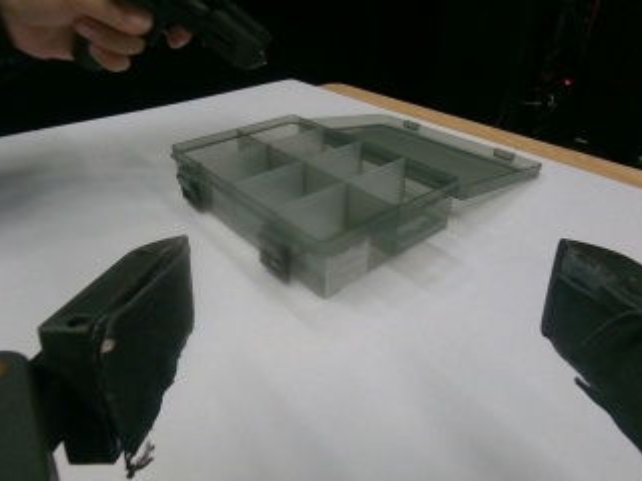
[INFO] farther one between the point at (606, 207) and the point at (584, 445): The point at (606, 207)
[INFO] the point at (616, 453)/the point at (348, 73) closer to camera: The point at (616, 453)
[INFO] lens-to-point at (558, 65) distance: 1499 mm
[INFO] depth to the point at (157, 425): 195 mm
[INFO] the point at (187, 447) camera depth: 186 mm
